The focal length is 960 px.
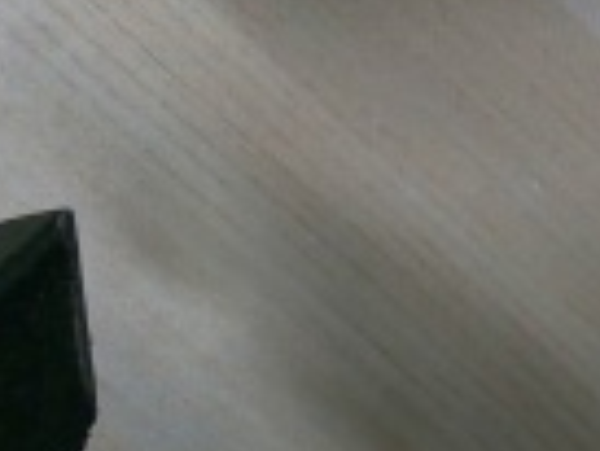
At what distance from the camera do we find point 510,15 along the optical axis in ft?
0.38

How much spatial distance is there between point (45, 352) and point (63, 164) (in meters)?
0.04

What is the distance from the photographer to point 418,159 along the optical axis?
0.12m

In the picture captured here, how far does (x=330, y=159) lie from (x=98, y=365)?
0.135 feet

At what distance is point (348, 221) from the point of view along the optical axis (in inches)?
4.90

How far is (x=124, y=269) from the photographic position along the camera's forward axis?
0.422 ft

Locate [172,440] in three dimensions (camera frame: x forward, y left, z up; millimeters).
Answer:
(133, 16, -29)

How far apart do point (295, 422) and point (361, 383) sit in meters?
0.01

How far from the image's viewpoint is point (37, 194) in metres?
0.13

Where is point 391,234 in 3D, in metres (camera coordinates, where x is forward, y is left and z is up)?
(0.124, -0.012, -0.001)

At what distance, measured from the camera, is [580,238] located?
4.79 inches

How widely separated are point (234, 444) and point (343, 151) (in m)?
0.04

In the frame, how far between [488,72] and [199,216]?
4.1 cm

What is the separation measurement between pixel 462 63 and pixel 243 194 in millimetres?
33

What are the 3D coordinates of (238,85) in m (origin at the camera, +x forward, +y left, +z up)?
(0.122, 0.007, 0.018)

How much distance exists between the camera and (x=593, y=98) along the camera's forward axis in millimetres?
118

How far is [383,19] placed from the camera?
0.12 metres

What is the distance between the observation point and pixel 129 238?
12.8cm
